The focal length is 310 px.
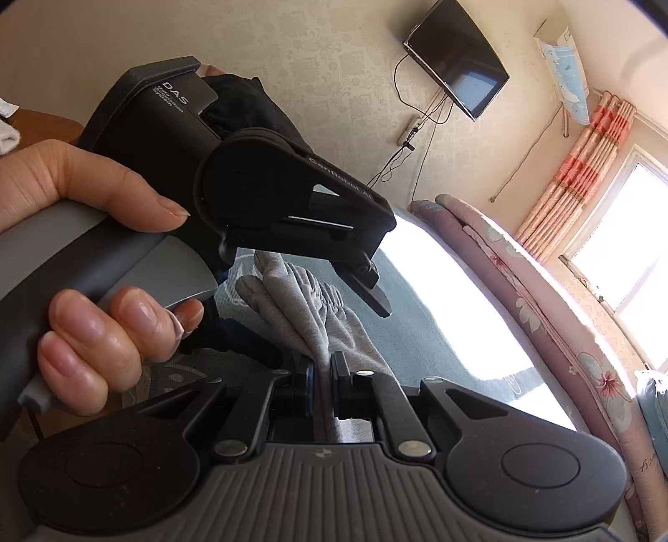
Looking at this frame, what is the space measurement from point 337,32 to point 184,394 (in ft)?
5.22

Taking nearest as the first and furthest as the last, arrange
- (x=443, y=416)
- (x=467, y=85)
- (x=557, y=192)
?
(x=443, y=416), (x=467, y=85), (x=557, y=192)

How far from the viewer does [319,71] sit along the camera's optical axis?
122.8 centimetres

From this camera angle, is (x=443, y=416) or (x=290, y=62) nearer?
(x=443, y=416)

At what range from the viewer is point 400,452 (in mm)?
57

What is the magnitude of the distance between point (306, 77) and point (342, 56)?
20.8 cm

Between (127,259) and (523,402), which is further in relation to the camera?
(523,402)

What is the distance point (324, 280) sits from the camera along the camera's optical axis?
14.95 inches

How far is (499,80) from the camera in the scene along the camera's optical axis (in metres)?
1.34

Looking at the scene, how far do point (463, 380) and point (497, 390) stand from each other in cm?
10.7

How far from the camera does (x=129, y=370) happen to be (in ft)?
0.28

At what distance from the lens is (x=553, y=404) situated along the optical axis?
562mm

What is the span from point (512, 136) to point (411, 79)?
3.510 ft

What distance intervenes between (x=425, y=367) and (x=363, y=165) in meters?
1.51

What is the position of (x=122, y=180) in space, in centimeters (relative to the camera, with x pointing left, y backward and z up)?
(7.5, -9.4, 4.0)

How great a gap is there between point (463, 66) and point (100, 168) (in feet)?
6.00

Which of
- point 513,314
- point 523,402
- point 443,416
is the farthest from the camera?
point 513,314

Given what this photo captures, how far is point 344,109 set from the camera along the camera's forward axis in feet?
4.58

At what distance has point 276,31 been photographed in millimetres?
1025

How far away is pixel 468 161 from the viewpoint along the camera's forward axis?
1871 millimetres

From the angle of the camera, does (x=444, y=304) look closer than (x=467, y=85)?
Yes

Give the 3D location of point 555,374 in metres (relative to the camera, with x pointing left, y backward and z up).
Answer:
(-0.743, -0.770, -0.282)

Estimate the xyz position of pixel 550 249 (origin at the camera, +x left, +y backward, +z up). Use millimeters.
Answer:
(-1808, -1998, 300)
